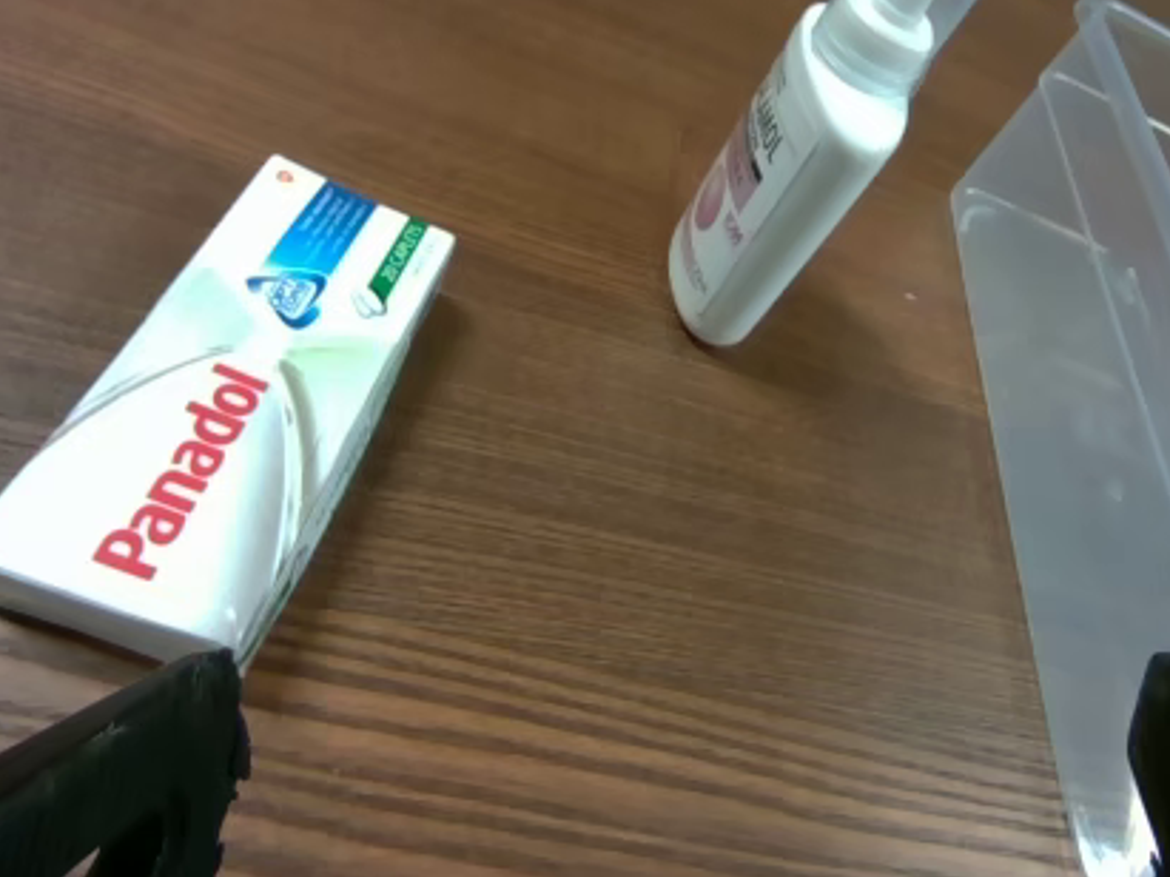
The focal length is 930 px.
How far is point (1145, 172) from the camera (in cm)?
28.7
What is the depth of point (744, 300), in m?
0.28
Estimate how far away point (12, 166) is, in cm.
23.2
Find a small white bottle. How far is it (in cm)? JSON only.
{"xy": [815, 140], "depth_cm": 23.5}
